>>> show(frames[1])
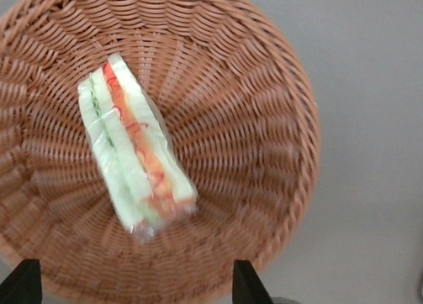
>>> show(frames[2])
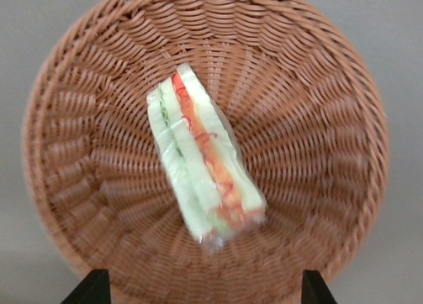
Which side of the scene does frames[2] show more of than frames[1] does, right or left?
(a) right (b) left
b
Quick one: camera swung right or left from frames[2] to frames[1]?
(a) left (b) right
b
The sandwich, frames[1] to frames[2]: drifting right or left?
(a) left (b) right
b
